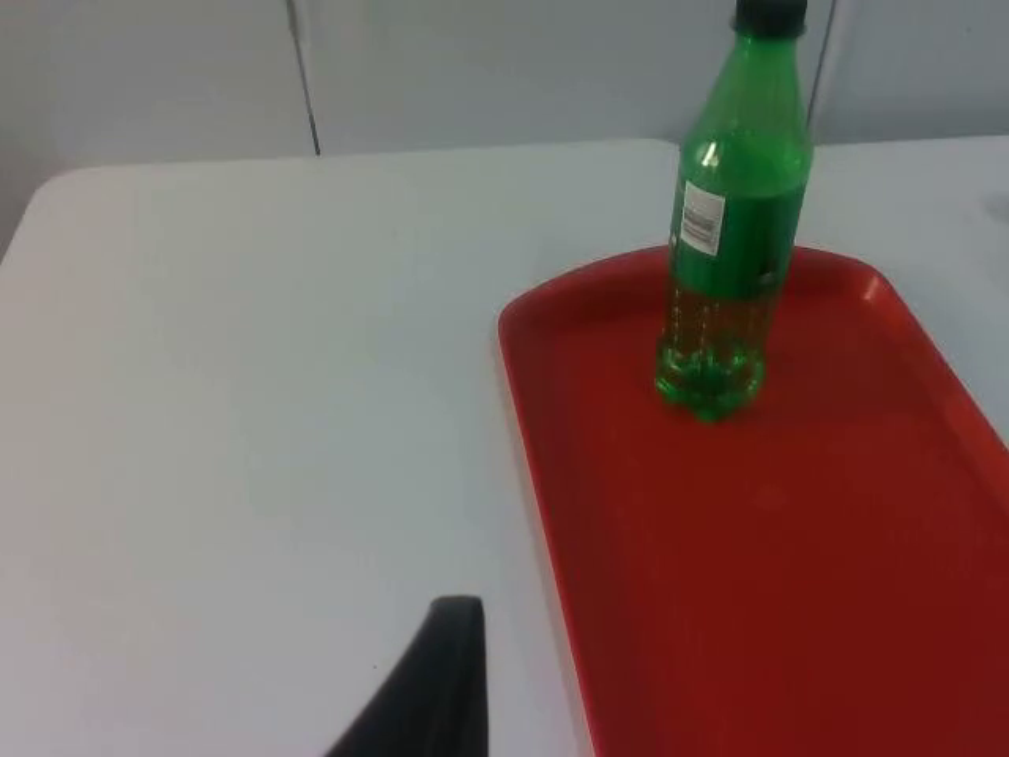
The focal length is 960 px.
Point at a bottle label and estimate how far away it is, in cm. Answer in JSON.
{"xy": [730, 243], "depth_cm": 46.4}
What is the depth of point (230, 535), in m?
0.503
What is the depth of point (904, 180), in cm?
73.5
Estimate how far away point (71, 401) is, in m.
0.574
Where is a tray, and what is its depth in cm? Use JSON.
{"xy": [782, 574], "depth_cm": 48.4}
